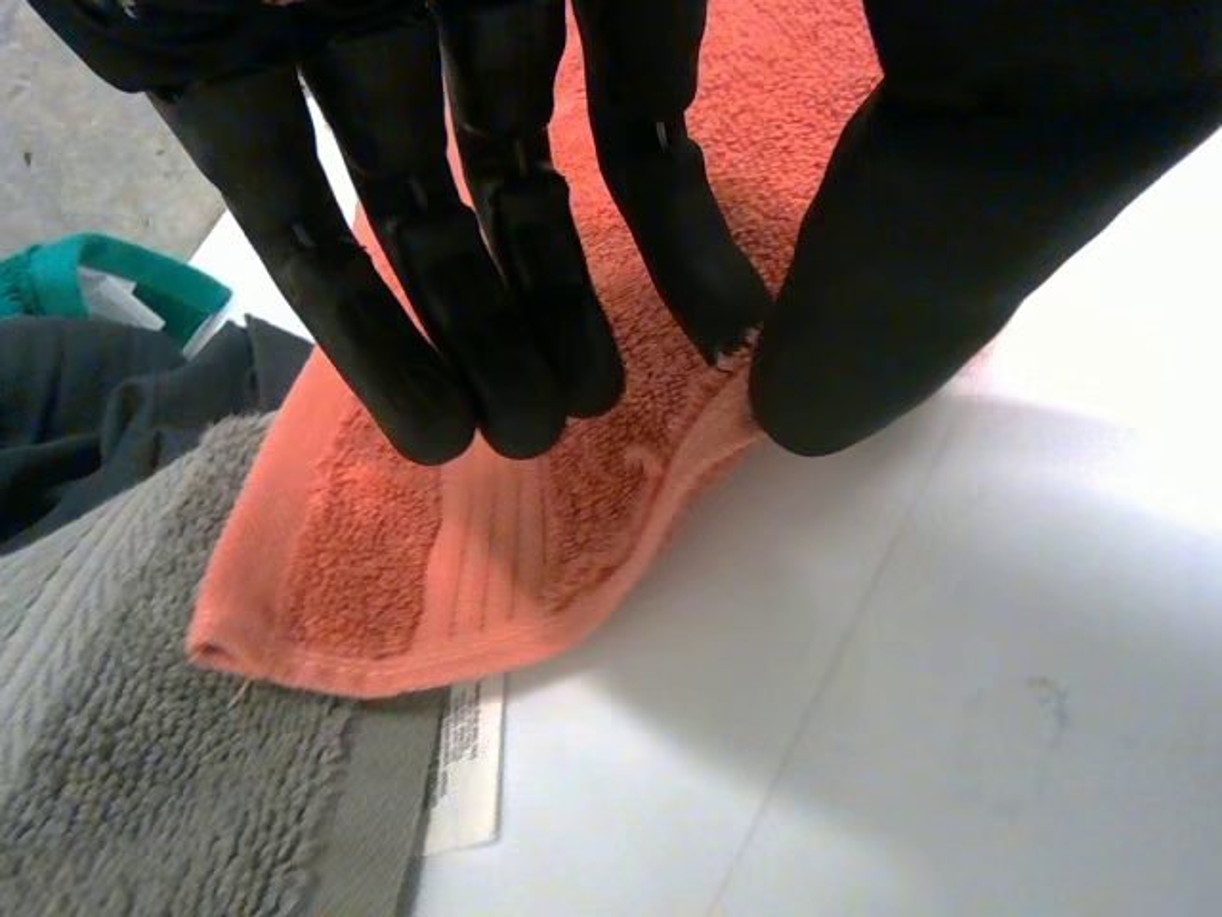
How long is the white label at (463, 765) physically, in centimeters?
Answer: 3.0 centimeters.
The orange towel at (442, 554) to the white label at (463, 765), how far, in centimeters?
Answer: 4.1 centimeters.
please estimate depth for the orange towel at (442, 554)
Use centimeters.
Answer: 15.4 centimeters.
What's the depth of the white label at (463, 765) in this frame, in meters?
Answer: 0.142 meters.
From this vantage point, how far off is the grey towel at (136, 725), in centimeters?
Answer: 13.2 centimeters.
